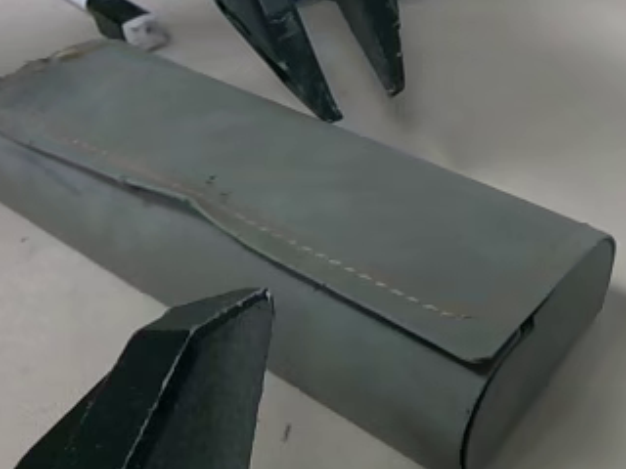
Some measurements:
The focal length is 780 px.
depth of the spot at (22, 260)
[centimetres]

20.2

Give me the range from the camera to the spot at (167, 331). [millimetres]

83

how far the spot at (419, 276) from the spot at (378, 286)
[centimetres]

0.8

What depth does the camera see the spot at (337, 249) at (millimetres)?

146

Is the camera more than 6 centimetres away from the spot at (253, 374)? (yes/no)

yes

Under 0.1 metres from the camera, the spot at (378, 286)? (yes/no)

no

